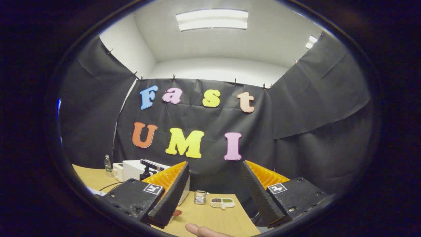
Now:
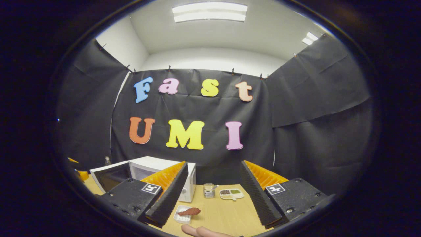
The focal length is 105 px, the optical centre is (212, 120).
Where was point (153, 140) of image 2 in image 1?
[153, 145]
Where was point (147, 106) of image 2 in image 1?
[151, 114]
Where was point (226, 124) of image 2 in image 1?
[225, 135]
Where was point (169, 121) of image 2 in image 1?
[171, 129]
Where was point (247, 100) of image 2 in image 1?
[248, 111]
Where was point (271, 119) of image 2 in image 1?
[273, 131]
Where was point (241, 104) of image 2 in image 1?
[242, 115]
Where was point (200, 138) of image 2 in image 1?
[198, 147]
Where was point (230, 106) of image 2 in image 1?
[231, 117]
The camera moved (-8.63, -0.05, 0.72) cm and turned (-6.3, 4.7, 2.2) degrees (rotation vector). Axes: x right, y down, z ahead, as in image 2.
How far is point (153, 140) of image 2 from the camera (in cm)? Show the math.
Match in image 1: (153, 145)
Lens distortion: too large to triangulate
Depth ≈ 91.8 cm
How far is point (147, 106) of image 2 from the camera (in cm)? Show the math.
Match in image 1: (151, 114)
Lens distortion: too large to triangulate
Depth ≈ 97.6 cm
